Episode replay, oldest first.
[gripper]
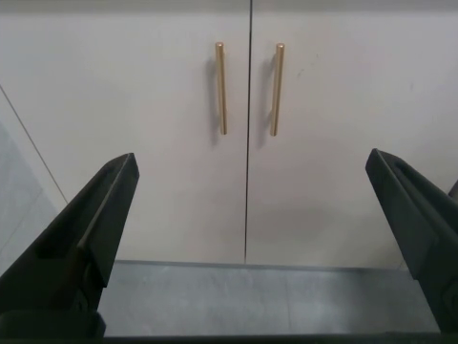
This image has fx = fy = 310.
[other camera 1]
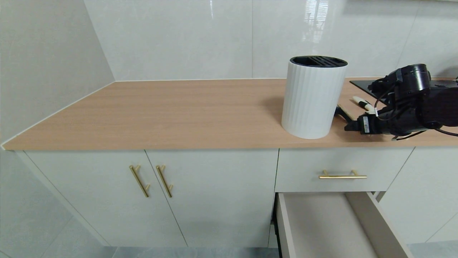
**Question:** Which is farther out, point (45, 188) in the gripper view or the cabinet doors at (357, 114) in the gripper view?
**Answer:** point (45, 188) in the gripper view

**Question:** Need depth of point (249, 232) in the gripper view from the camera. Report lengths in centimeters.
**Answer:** 69.8 cm

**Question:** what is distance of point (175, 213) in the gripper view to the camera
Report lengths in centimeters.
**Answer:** 66.5 cm

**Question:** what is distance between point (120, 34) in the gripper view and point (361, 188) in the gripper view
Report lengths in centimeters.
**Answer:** 47.6 cm

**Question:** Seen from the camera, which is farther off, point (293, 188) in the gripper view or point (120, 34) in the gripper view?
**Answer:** point (293, 188) in the gripper view

